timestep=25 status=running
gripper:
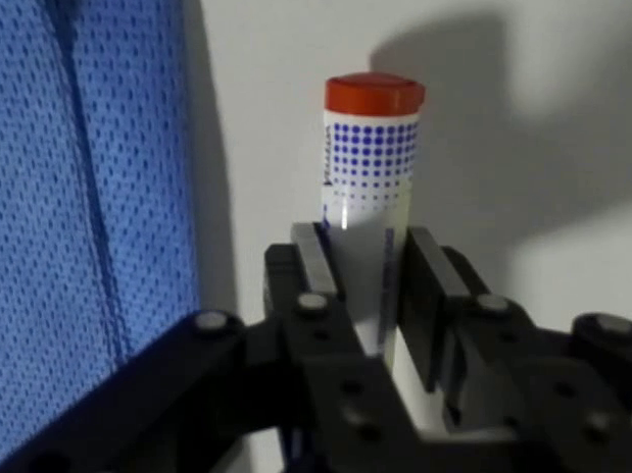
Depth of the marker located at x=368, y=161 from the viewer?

About 15.6 cm

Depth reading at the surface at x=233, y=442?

About 12.6 cm

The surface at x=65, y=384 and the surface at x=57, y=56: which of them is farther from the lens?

The surface at x=65, y=384

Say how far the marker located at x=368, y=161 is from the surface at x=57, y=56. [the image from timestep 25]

About 7.4 cm

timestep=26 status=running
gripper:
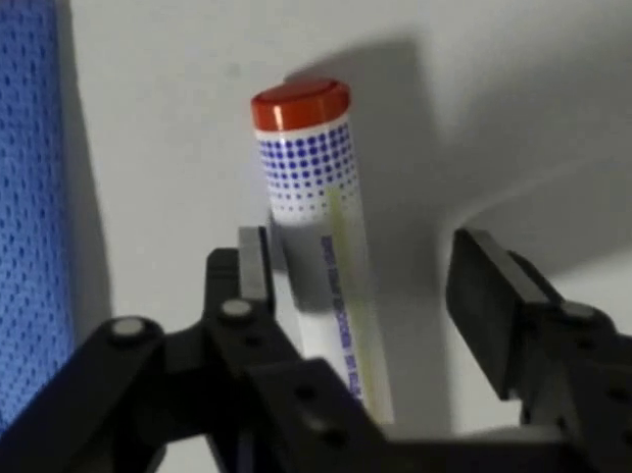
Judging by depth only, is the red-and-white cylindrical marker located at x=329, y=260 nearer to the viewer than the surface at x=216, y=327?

No

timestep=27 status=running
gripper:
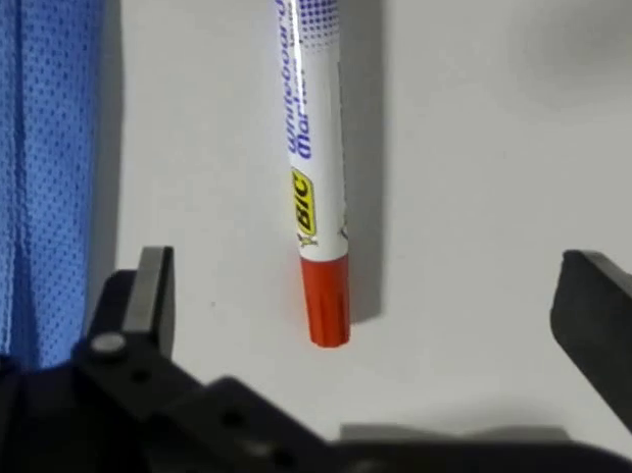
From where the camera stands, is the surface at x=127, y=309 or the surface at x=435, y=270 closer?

The surface at x=127, y=309

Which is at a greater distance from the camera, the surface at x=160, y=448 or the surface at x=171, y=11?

The surface at x=171, y=11

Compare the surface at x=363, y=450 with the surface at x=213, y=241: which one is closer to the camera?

The surface at x=363, y=450

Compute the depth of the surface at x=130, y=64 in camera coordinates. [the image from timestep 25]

About 16.5 cm

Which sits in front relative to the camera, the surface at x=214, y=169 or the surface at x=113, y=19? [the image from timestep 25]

The surface at x=113, y=19

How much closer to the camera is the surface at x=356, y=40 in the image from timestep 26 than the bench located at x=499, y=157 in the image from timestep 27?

10.7 cm

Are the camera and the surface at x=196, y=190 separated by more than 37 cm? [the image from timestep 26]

No

